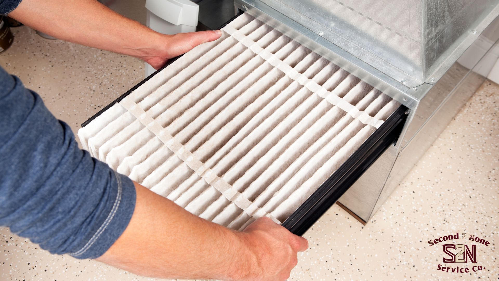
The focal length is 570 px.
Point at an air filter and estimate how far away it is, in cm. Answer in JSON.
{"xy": [240, 126], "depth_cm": 104.7}
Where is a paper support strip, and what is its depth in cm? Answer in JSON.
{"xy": [303, 79], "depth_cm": 109.2}
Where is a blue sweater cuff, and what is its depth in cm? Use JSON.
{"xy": [111, 221], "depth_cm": 75.2}
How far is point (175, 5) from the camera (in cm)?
122.2
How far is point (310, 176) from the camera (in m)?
0.982
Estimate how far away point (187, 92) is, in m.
1.090
